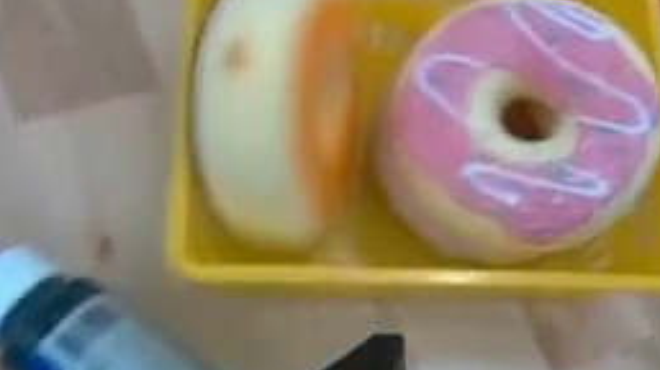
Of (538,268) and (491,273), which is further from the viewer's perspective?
(538,268)

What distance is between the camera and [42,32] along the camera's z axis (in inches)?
12.22

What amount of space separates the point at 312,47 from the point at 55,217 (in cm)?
10.9

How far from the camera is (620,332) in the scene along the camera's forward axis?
0.29 metres

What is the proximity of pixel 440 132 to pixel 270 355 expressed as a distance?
9.4 cm

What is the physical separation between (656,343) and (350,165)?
0.430ft

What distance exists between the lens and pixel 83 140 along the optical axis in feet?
0.98

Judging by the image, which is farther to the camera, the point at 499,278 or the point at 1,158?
the point at 1,158

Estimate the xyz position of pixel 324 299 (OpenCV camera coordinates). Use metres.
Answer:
(-0.001, 0.039, 0.286)

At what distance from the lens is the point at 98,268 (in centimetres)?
28.3

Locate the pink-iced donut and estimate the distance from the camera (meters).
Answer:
(522, 124), 0.256 meters

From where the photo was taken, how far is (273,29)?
22.6 centimetres

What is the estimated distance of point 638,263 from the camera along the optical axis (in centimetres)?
25.3

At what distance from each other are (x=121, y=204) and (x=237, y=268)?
0.08 m

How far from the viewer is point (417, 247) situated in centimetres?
29.0

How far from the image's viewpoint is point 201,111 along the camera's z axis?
0.736ft

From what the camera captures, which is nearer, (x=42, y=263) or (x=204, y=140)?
(x=204, y=140)

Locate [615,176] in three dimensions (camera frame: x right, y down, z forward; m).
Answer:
(0.082, -0.003, 0.230)
